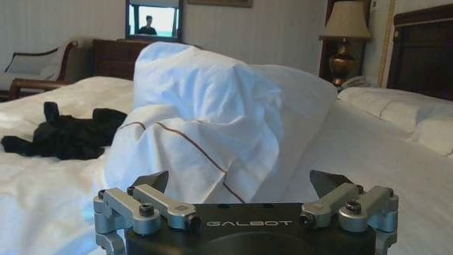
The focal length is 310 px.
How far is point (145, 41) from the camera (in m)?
3.849
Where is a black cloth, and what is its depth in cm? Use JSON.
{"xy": [65, 137], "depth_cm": 73.8}
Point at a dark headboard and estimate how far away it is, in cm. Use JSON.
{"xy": [432, 57], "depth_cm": 182.8}
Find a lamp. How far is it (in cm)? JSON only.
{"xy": [346, 24], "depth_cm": 252.5}
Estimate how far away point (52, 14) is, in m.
3.841
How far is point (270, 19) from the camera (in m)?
3.875
